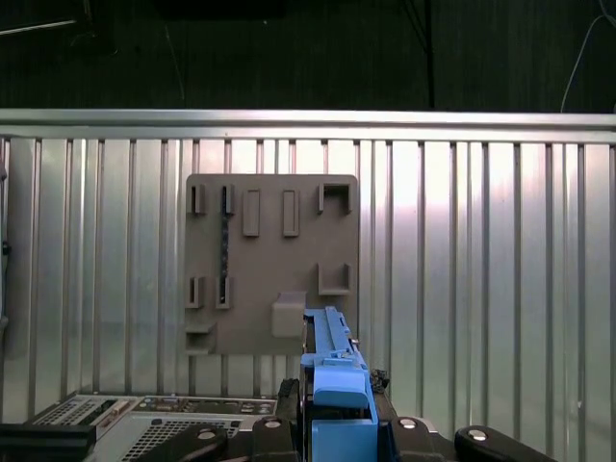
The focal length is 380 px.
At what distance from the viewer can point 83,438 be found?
0.326m

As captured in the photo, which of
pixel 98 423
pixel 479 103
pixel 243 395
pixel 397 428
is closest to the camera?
pixel 397 428

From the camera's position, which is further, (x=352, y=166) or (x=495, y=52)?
(x=495, y=52)

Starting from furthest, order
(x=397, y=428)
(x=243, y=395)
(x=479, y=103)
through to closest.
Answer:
(x=479, y=103) > (x=243, y=395) > (x=397, y=428)

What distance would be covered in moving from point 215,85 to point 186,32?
0.210 metres

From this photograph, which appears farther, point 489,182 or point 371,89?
point 371,89

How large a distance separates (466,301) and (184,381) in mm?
357

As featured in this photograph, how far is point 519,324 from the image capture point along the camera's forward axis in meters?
0.462

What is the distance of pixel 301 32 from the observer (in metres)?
1.272

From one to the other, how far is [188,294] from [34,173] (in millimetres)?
247

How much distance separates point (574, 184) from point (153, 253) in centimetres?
52.5

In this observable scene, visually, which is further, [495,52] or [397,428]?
[495,52]

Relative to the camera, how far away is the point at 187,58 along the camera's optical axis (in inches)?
50.12

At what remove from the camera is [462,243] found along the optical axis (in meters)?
0.465

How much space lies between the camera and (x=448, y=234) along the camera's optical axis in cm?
46.5

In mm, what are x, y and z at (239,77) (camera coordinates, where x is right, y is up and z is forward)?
(-231, 528, 1270)

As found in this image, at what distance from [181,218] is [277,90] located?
926mm

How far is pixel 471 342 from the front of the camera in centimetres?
46.2

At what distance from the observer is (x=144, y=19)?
127.6 cm

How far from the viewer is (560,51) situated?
1.274 m

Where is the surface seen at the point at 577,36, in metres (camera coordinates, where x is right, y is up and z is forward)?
(0.916, 0.675, 1.278)

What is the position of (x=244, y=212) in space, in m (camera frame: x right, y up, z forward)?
(-0.074, 0.027, 0.449)

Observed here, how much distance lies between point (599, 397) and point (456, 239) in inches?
10.28
